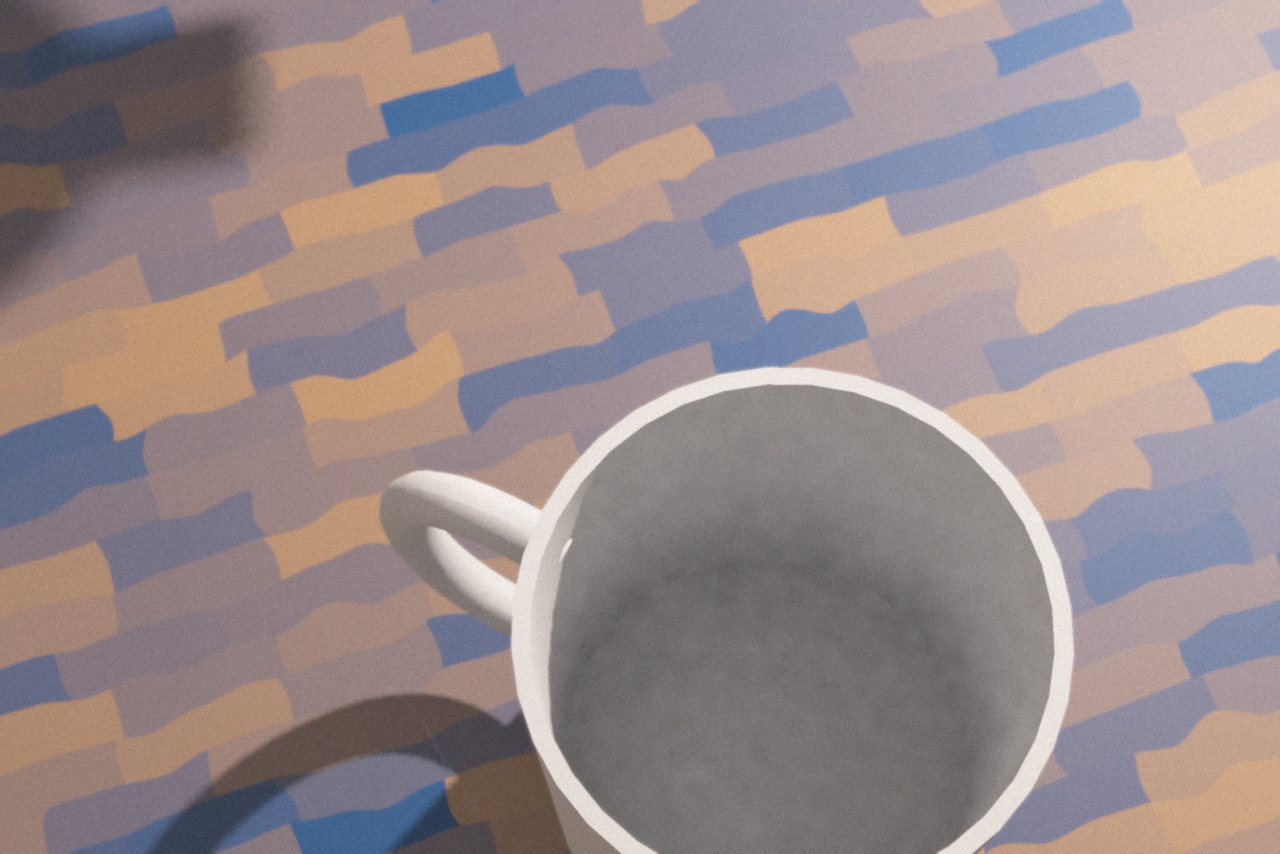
Q1. So how far away from us is the spot at [468, 134] in this picture?
A. 47.5cm B. 27.9cm C. 137.5cm D. 80.8cm
A1. A

Q2. Determine the distance from the mug near [769, 621] to the spot at [194, 185].
A. 64.6cm B. 33.1cm C. 126.1cm D. 17.0cm
A2. D

Q3. the depth at the mug near [769, 621]?
A. 42.8cm B. 65.5cm
A3. A

Q4. How far is the spot at [702, 717] from where the picture was taken?
A. 71.0cm B. 42.1cm C. 14.8cm D. 25.0cm
A4. B

Q5. Could you check if the spot at [710, 152] is closer to the camera than 20cm?
A. Yes B. No
A5. B

Q6. depth of the spot at [857, 536]
A. 77.2cm B. 40.4cm
A6. B

